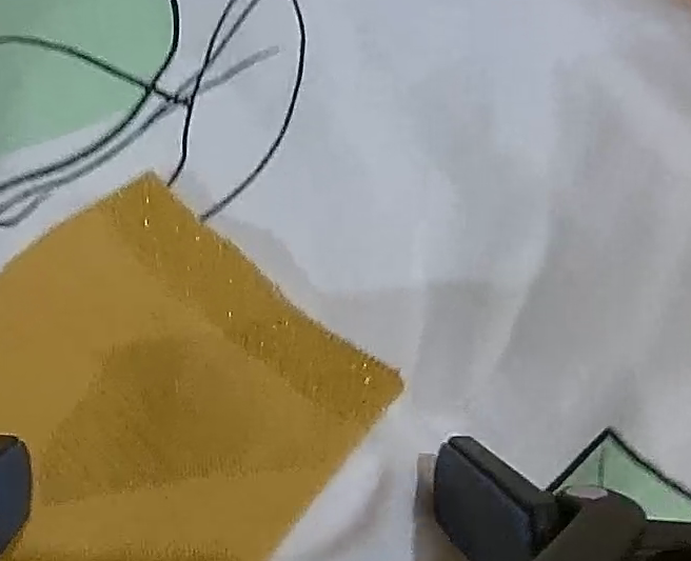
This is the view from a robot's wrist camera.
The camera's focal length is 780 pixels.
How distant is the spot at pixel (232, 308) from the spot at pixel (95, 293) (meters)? That's roughly 0.03 m.
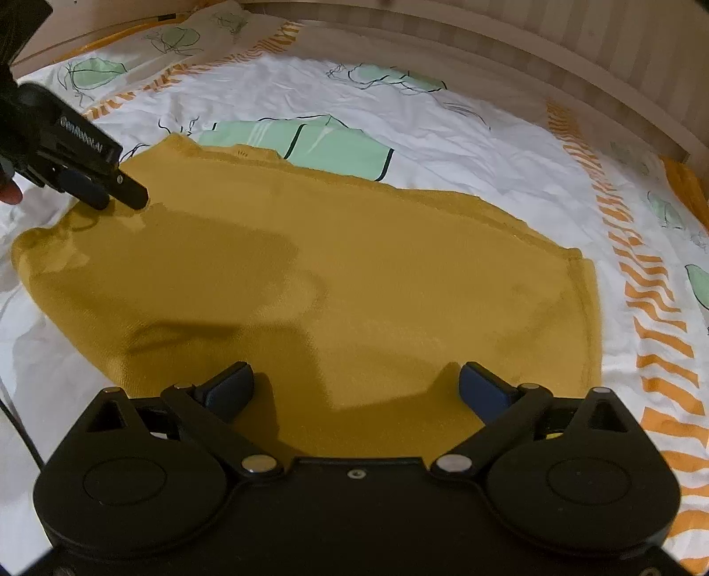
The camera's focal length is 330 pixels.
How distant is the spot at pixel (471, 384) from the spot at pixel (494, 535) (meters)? That's roughly 0.08 m.
